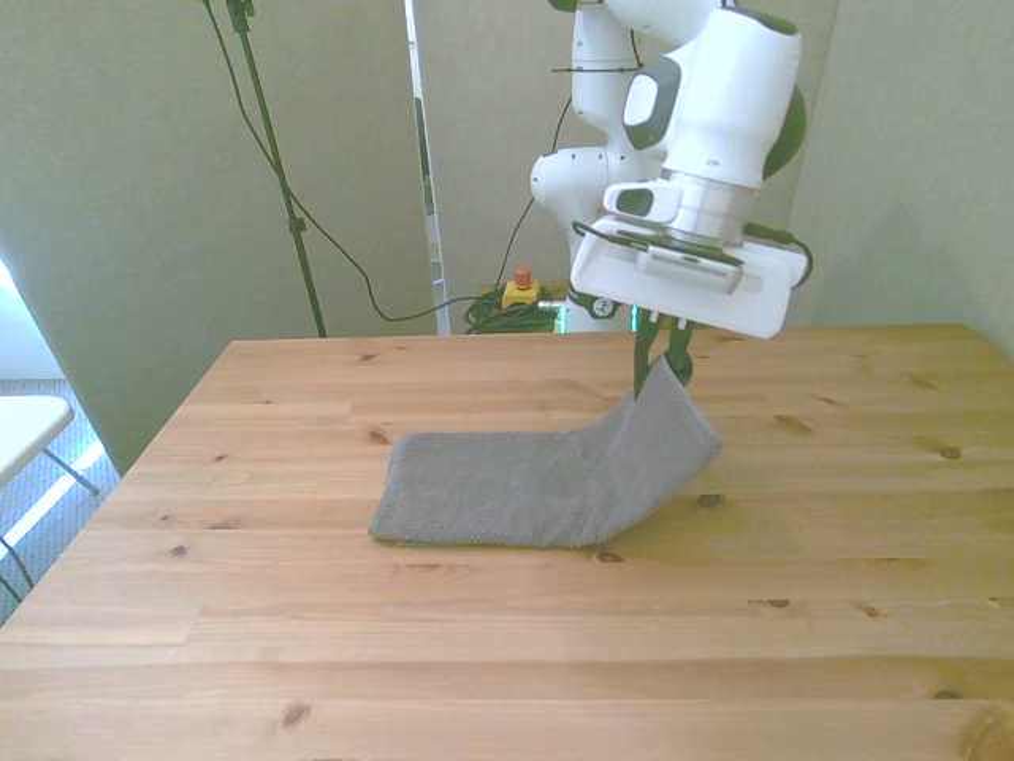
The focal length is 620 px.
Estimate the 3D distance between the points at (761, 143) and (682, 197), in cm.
7.3
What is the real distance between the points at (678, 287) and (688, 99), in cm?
15.9
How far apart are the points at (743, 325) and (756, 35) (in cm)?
23.5
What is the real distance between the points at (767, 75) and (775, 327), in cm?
21.0
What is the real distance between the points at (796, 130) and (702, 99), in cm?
14.7
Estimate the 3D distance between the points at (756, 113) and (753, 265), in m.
0.126
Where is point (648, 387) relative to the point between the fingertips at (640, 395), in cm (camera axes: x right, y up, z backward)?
0.4, 0.8, 1.7
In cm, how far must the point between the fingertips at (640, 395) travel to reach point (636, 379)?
2.4
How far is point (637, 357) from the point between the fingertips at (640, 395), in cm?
4.6
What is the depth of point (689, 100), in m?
0.510
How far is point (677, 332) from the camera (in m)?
0.593
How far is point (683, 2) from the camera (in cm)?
67.0
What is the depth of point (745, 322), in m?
0.568
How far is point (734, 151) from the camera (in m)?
0.503
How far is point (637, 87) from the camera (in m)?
0.579
